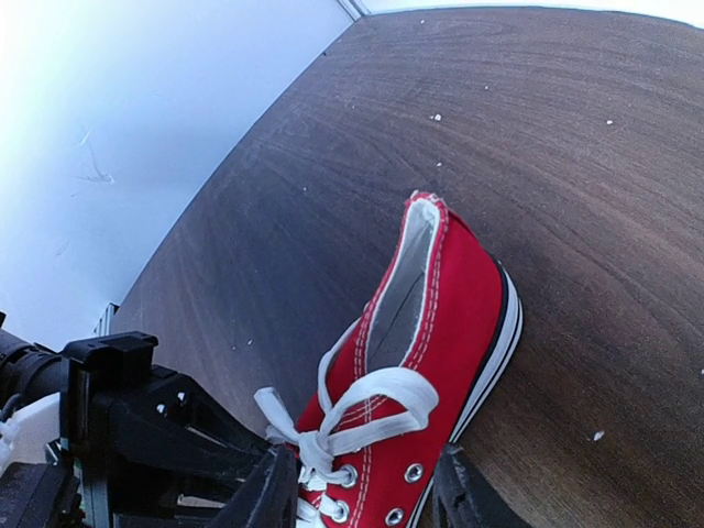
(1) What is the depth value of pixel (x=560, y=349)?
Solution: I'd say 6.0 inches.
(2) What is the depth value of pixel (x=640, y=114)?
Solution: I'd say 6.7 inches.
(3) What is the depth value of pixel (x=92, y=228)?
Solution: I'd say 21.3 inches.
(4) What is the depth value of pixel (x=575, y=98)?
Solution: I'd say 8.2 inches.
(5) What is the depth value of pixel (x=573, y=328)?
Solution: I'd say 6.0 inches.
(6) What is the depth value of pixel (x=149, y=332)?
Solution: I'd say 17.1 inches.
